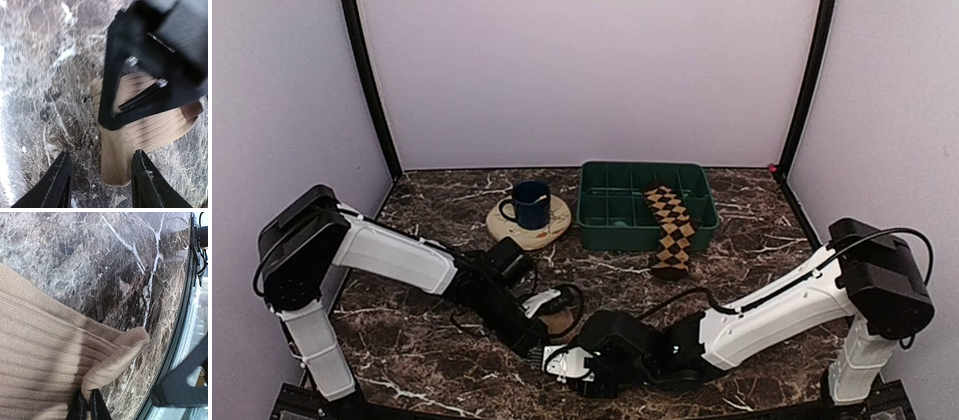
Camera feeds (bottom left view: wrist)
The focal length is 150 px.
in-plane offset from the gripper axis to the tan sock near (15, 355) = 3.5 centimeters left / 4.5 centimeters up.
